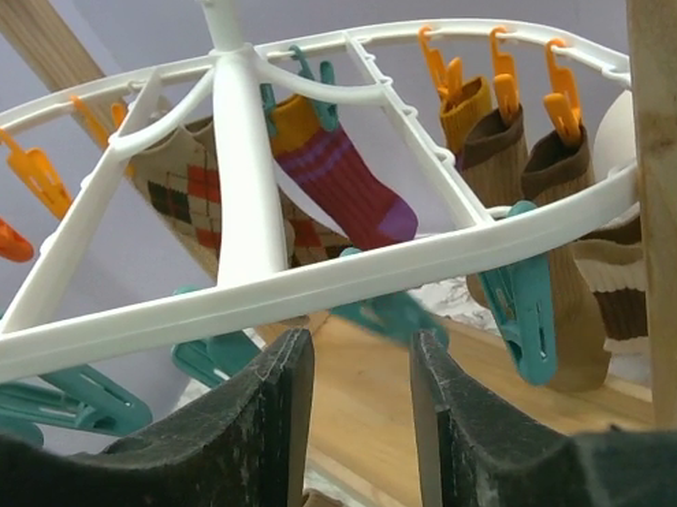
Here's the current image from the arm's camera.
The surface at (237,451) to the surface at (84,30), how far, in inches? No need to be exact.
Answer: Roughly 36 in
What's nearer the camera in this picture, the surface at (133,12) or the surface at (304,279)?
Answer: The surface at (304,279)
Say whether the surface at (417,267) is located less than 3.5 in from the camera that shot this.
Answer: No
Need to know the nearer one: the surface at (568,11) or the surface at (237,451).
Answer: The surface at (237,451)
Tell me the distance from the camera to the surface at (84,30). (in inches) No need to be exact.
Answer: Roughly 33 in
